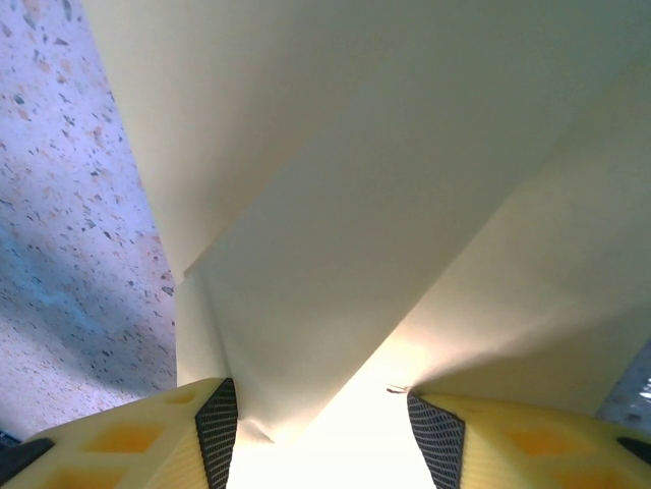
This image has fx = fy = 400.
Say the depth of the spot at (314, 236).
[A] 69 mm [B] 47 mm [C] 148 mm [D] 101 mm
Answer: [A]
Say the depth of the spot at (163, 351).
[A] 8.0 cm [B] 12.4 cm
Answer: [B]
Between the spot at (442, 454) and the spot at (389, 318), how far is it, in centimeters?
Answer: 2.8 cm
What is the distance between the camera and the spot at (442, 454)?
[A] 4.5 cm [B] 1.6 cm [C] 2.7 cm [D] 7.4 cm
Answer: [D]
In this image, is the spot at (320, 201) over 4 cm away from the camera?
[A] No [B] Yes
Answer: [B]
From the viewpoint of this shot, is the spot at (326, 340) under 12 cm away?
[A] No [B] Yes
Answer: [B]
